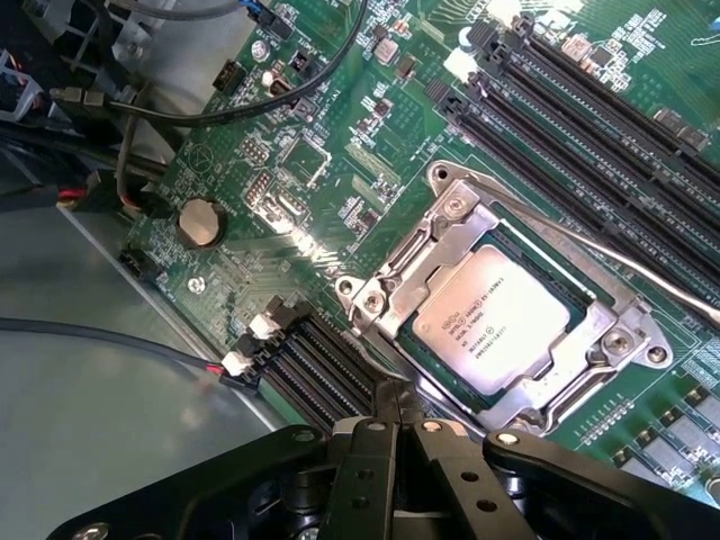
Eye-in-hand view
Question: Which is at a greater distance from the camera, the point at column 532, row 471 or the point at column 478, row 271?
Answer: point at column 478, row 271

Question: distance camera the point at column 246, row 320
I need it in millimetres. Digits only.
Answer: 190

Question: How far off is the point at column 511, row 28 from whoever took this picture? I need it in millimetres. Digits only.
Answer: 135

Question: Is the point at column 80, row 402 less than 100 mm from the camera? Yes or no?
Answer: no

Question: So how much further back is the point at column 180, row 20 than the point at column 583, row 199, then? I need it in millimetres. Digits only.
Answer: 56

Question: Please compute the straight-line distance between the point at column 478, row 271 and the point at column 511, row 28. I need it in millimetres. Digits only.
Answer: 77

